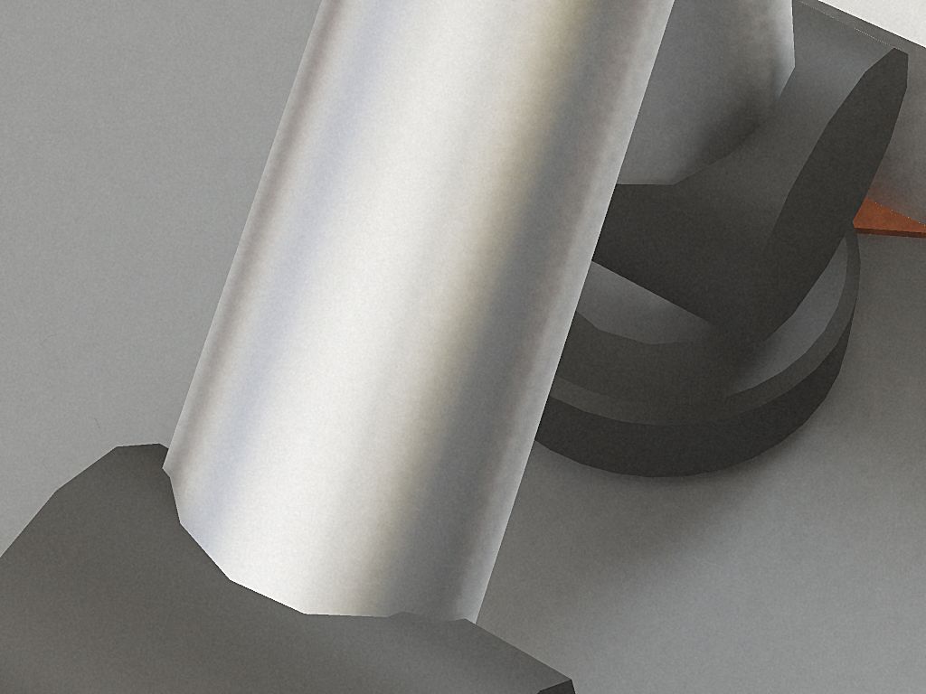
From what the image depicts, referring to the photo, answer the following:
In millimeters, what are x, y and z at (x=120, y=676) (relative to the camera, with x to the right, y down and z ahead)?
(-59, 57, 536)

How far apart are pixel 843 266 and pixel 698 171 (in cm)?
10.2

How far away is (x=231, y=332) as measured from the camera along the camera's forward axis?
0.566 meters

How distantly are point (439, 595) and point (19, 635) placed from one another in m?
0.074

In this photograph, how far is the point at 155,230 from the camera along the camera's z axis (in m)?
0.899

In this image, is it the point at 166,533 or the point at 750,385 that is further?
the point at 750,385

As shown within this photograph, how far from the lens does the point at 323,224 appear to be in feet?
1.838

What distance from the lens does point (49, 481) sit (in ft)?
2.798

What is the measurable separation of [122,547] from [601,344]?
30.4cm

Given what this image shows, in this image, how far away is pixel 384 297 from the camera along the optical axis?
1.817 feet

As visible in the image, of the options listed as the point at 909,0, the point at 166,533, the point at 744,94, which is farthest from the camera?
the point at 909,0

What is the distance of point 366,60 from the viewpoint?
1.861 feet

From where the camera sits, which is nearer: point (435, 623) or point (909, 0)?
point (435, 623)

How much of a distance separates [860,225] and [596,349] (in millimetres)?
109

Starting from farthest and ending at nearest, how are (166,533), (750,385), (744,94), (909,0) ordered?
1. (909,0)
2. (750,385)
3. (744,94)
4. (166,533)

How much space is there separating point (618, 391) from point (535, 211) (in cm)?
26.5

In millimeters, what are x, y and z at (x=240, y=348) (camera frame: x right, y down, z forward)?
(-40, 0, 561)

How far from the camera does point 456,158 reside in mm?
558

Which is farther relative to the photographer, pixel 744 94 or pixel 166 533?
pixel 744 94

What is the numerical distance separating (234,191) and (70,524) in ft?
1.198

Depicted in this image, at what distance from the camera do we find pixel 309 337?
554mm

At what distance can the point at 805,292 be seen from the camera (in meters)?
0.821

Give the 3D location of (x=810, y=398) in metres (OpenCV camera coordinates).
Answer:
(0.094, 0.014, 0.848)
